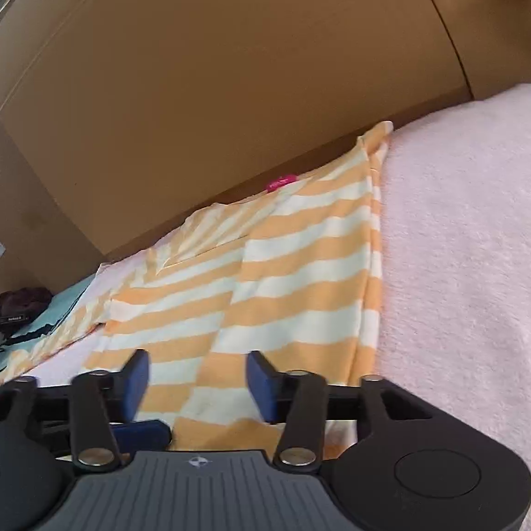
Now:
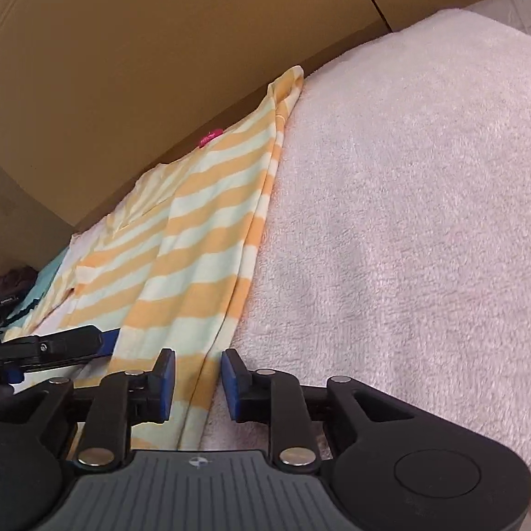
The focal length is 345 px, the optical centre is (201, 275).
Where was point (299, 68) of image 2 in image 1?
[390, 124]
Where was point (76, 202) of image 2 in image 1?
[113, 229]
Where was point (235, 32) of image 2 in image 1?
[325, 74]
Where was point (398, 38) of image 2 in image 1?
[486, 107]
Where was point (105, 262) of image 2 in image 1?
[148, 301]
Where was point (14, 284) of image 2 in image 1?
[24, 303]
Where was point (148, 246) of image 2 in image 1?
[213, 289]
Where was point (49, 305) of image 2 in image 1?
[69, 335]
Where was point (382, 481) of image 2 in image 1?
on the gripper
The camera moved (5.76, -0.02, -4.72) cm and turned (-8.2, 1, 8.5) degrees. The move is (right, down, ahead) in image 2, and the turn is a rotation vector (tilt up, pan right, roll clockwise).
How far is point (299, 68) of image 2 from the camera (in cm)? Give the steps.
Match in image 1: (390, 124)
Lens distortion: too large to triangulate
Depth ≈ 33.2 cm
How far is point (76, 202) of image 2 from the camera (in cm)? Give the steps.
Match in image 1: (113, 229)
Lens distortion: too large to triangulate
Depth ≈ 62.5 cm
